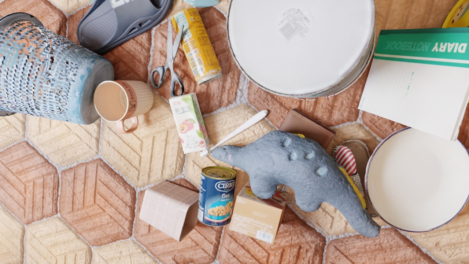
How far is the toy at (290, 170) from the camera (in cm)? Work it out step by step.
Opposite edges: (211, 155), (369, 214)
Actual size ~ 31.5 cm
Size in the image = sqrt((369 - 211)**2 + (214 - 155)**2) = 169 px
Focal length ~ 340 px
Distance from the camera = focal length * actual size / size in the image = 340 * 31.5 / 169 = 63.4 cm
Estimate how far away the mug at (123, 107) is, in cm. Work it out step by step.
Opposite edges: (93, 102), (153, 102)
Actual size ~ 12.9 cm
Size in the image = 153 - 93 = 60 px
Distance from the camera = focal length * actual size / size in the image = 340 * 12.9 / 60 = 73.1 cm
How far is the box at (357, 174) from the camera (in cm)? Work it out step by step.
Opposite edges: (334, 148), (376, 216)
Actual size ~ 14.9 cm
Size in the image = sqrt((376 - 334)**2 + (216 - 148)**2) = 80 px
Distance from the camera = focal length * actual size / size in the image = 340 * 14.9 / 80 = 63.3 cm
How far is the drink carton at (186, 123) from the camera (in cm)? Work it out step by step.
Opposite edges: (181, 95), (197, 151)
Actual size ~ 12.5 cm
Size in the image = sqrt((197 - 181)**2 + (151 - 95)**2) = 58 px
Distance from the camera = focal length * actual size / size in the image = 340 * 12.5 / 58 = 73.3 cm
